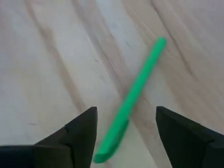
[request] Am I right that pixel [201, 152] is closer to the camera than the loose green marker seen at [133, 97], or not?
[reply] Yes.
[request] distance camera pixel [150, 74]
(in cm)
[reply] 15.6 centimeters.
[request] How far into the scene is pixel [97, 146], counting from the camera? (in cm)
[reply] 16.3 centimeters.
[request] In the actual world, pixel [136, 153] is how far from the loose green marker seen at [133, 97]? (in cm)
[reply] 5.8 centimeters.
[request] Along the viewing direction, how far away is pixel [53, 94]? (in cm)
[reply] 17.7 centimeters.
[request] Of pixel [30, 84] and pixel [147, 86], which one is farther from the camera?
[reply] Pixel [30, 84].
